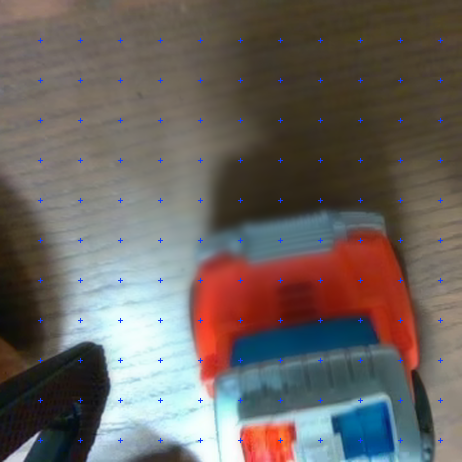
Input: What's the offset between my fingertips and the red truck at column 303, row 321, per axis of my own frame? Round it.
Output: The arm brings its fingertips to the red truck at column 303, row 321 by translating the gripper 0 cm to the right, 1 cm up and 1 cm forward.
